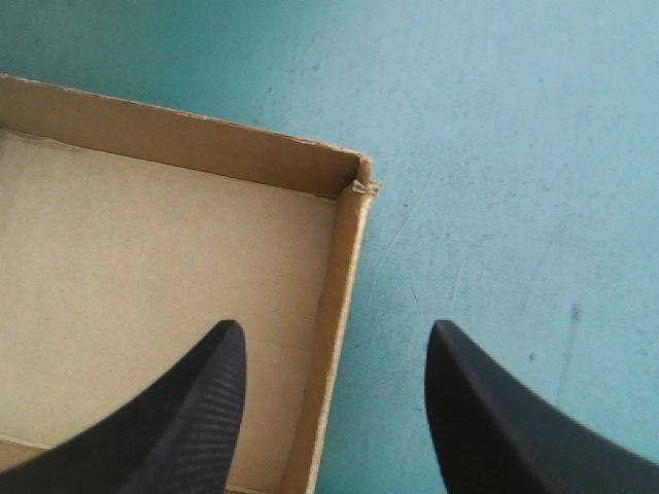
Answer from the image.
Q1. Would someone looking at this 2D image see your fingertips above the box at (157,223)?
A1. no

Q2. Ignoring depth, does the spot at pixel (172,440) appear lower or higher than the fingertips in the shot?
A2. lower

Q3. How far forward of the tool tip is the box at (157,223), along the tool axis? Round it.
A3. 18 centimeters

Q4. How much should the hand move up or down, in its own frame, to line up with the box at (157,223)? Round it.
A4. 4 centimeters down

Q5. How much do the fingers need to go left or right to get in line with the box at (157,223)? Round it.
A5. 11 centimeters to the left

